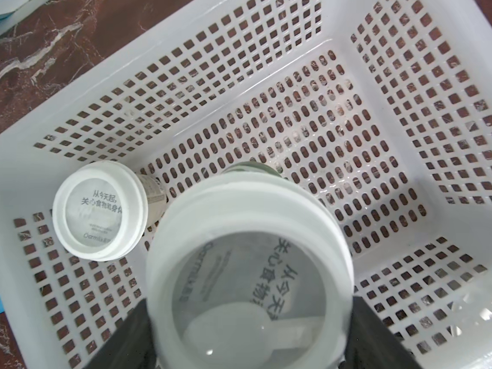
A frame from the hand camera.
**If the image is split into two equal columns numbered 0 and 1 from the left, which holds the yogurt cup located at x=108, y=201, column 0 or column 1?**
column 0

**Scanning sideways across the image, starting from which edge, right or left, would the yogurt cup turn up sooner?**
left

